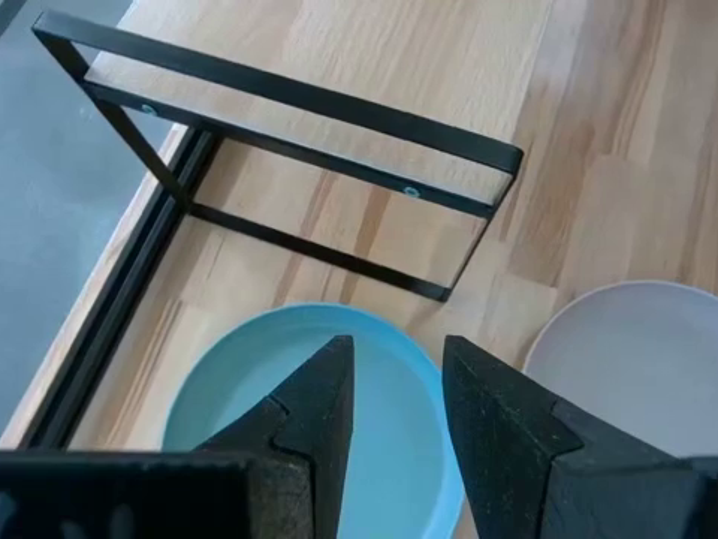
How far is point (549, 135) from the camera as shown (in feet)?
1.252

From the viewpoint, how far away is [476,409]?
0.270 ft

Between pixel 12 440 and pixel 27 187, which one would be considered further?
pixel 27 187

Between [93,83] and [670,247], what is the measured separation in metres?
0.378

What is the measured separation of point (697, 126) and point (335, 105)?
0.348 meters

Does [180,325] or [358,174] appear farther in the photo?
[180,325]

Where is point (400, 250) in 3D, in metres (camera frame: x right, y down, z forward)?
(0.030, -0.014, 0.354)

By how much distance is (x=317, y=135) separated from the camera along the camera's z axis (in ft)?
0.697

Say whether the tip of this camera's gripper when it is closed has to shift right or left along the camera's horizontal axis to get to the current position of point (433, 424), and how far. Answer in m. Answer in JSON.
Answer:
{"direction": "right", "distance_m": 0.037}

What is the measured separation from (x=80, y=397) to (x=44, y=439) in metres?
0.031

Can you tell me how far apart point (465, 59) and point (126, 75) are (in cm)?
15.7

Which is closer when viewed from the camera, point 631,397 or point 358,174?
point 358,174

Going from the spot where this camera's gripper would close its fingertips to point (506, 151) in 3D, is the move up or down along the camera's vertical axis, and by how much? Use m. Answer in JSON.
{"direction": "up", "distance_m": 0.061}

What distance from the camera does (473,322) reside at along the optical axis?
33.5cm

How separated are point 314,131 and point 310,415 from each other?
16.7 centimetres

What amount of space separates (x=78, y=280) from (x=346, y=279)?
1.172 meters

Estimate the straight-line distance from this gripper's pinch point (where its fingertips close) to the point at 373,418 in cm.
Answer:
21.8

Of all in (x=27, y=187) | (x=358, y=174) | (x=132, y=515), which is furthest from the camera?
(x=27, y=187)

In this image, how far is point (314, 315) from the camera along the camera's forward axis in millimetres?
326

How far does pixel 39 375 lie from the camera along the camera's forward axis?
32.5cm

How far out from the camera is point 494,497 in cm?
7.6

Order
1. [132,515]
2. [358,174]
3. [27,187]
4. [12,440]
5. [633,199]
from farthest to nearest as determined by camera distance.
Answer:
1. [27,187]
2. [633,199]
3. [12,440]
4. [358,174]
5. [132,515]

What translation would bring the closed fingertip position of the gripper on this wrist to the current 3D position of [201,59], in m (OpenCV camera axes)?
(-0.071, -0.101, 0.077)

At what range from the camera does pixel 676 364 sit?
32.2 cm

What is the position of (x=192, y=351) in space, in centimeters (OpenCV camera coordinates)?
(-11.5, 5.6, 33.3)

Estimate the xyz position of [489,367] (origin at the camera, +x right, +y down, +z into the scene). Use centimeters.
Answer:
(2.3, 1.7, 8.6)

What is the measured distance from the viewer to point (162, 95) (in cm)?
22.0
